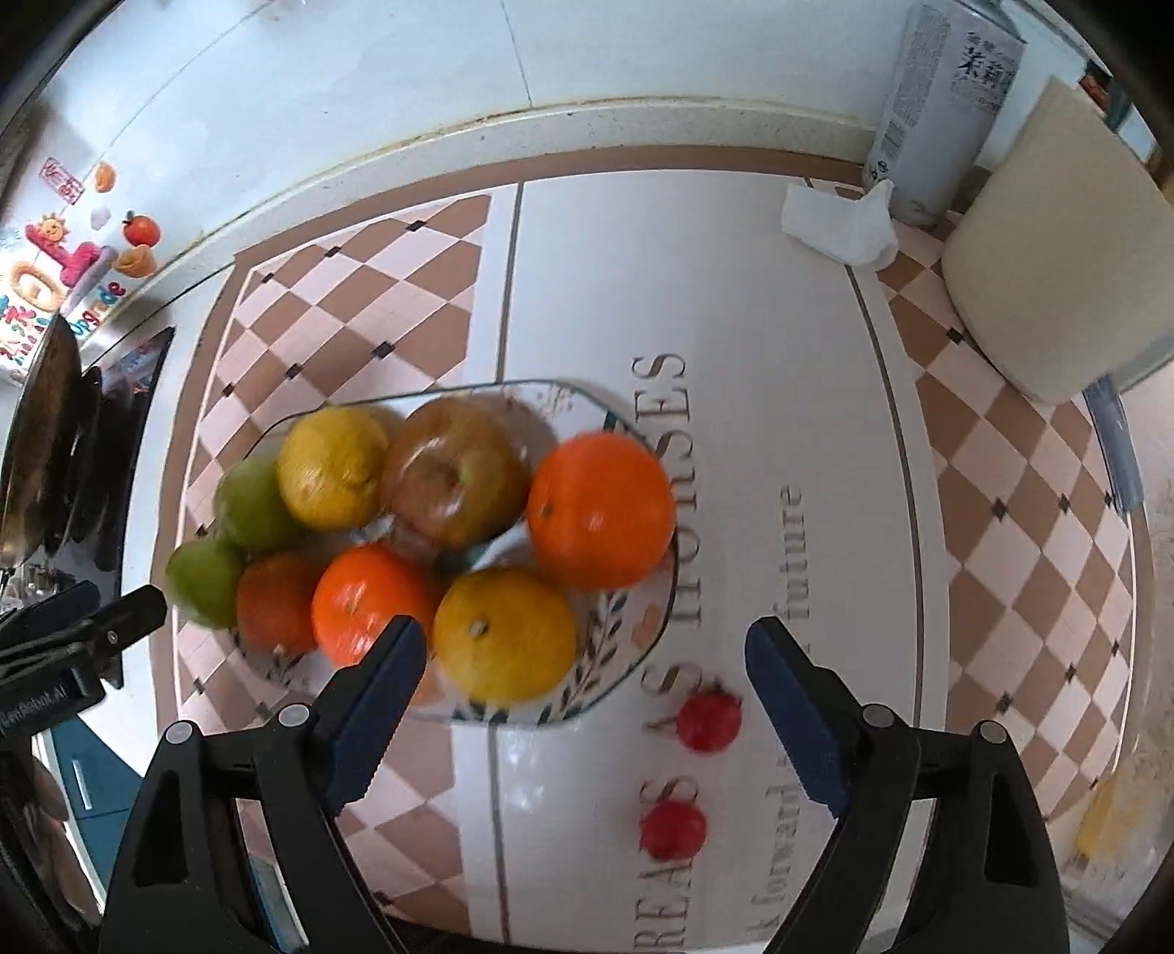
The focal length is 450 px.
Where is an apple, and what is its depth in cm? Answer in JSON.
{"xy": [454, 472], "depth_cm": 16.7}
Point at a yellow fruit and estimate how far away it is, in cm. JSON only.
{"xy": [503, 630], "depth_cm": 15.2}
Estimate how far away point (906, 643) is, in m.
0.184
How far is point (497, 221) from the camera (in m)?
0.280
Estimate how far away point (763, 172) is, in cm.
26.5
